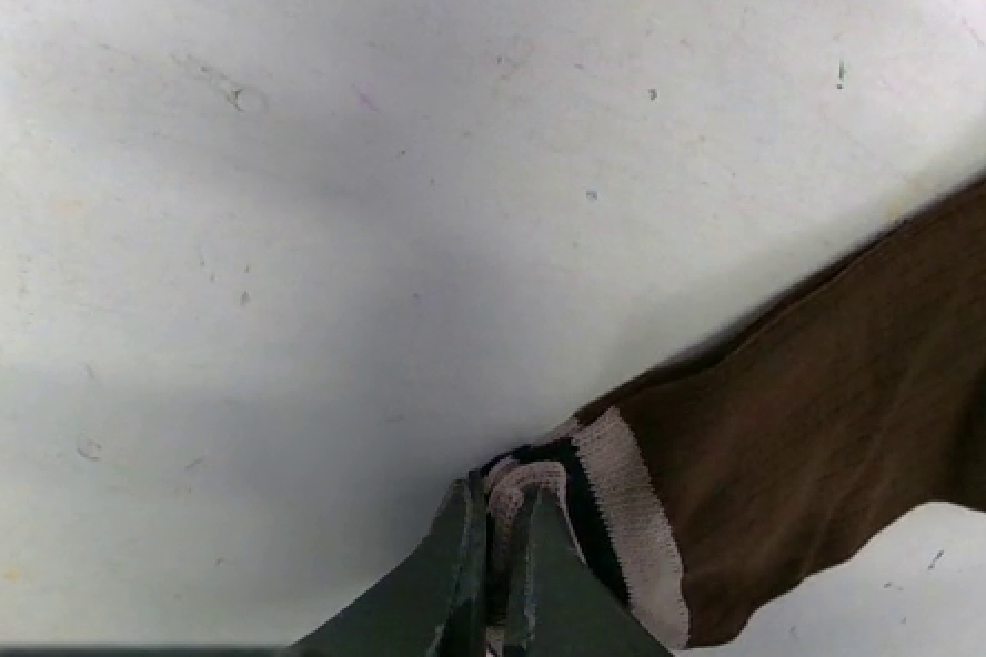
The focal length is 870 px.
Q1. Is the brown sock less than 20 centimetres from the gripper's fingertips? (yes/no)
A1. Yes.

